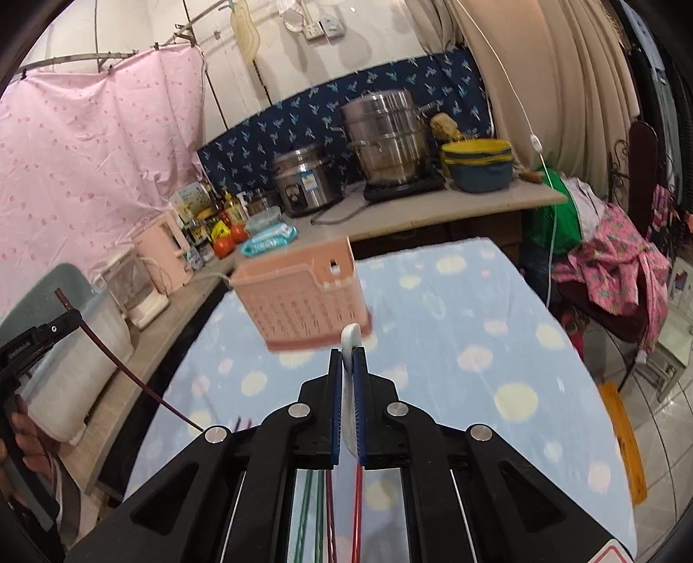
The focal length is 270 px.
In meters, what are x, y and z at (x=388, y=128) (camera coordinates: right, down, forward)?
(0.127, -0.510, 0.728)

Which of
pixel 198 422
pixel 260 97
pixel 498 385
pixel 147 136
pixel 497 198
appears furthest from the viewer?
pixel 260 97

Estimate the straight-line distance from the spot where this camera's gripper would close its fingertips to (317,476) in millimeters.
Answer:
207

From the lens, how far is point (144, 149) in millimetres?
817

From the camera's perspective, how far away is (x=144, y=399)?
41.8cm

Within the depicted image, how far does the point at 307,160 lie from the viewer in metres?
0.915

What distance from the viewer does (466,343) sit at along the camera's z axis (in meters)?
0.338

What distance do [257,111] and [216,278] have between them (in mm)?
866

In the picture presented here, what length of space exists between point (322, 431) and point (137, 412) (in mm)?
585

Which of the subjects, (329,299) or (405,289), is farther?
(405,289)

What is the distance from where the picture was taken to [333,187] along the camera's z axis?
1.009 m

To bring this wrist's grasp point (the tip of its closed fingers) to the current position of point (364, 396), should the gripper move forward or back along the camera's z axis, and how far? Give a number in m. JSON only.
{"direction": "back", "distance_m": 0.047}

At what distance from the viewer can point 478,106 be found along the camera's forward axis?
81.5cm

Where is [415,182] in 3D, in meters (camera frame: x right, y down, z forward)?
(0.222, -0.362, 0.823)

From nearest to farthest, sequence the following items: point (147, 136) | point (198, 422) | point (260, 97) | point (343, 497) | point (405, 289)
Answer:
point (343, 497), point (198, 422), point (405, 289), point (147, 136), point (260, 97)

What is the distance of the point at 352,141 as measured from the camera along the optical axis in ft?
2.665

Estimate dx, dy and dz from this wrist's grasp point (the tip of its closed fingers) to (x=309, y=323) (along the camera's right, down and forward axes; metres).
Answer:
(-0.059, 0.012, 0.273)

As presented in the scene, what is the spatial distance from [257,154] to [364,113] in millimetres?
680

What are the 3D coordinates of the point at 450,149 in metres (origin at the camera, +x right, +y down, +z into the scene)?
(0.316, -0.438, 0.703)

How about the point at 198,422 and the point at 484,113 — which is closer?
the point at 198,422

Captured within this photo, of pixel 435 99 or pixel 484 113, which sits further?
pixel 435 99

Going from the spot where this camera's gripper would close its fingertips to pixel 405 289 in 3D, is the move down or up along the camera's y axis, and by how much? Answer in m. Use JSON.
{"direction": "up", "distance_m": 0.039}

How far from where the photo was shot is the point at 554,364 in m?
0.256

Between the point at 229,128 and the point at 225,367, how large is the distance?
3.930ft

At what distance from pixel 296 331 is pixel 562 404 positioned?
38.8cm

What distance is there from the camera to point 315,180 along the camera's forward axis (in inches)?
37.08

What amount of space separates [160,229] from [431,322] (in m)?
0.828
